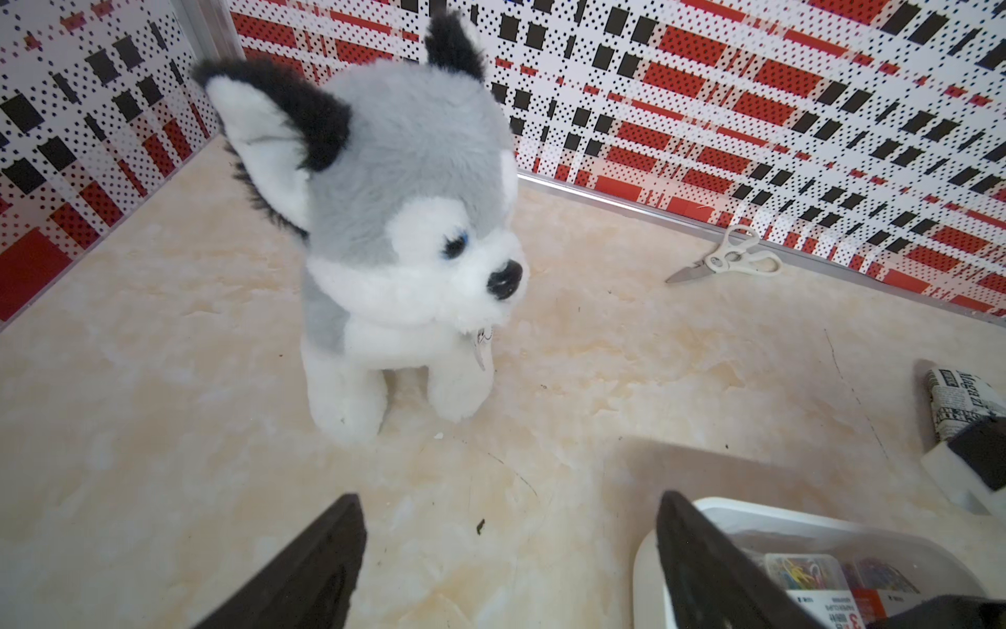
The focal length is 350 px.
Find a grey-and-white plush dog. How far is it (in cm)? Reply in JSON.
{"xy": [379, 158], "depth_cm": 12.1}
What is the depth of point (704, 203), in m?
0.53
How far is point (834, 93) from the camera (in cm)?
39.3
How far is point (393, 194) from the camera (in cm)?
12.5
